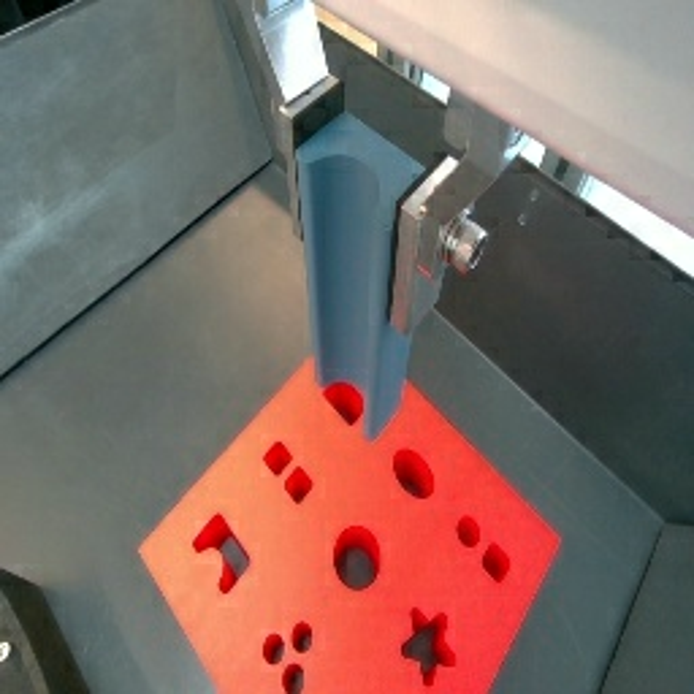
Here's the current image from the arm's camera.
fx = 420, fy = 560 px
Q: depth check: the spot at (557,280) vs the block at (353,299), which is farther
A: the spot at (557,280)
Q: depth check: the spot at (389,250) vs the spot at (557,239), which is farther
A: the spot at (557,239)
Q: depth check: the spot at (521,115) vs the spot at (402,120), which is farther
A: the spot at (402,120)
Q: How far is the spot at (367,565) from where the picture was taken?
A: 35.4 centimeters
Q: What's the camera's distance to the spot at (98,497)?
A: 38.2 centimeters
